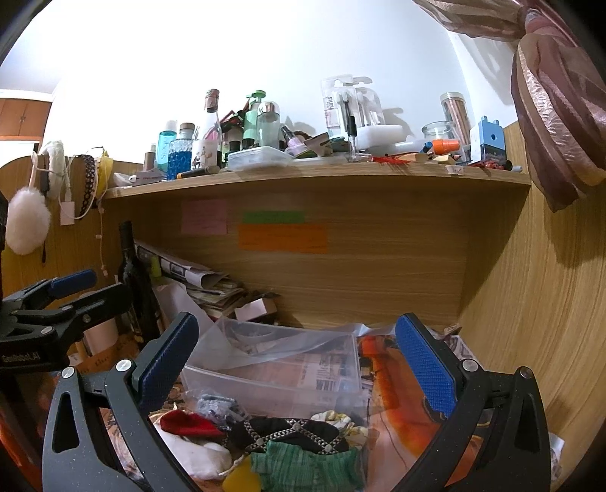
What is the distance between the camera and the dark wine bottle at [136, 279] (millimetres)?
375 millimetres
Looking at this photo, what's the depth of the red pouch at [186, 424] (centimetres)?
21.3 centimetres
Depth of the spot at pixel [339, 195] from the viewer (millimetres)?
467 millimetres
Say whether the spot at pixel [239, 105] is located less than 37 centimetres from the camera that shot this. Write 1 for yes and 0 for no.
0
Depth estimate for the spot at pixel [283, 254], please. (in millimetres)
521 millimetres
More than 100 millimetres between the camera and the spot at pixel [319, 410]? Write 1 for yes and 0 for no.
1
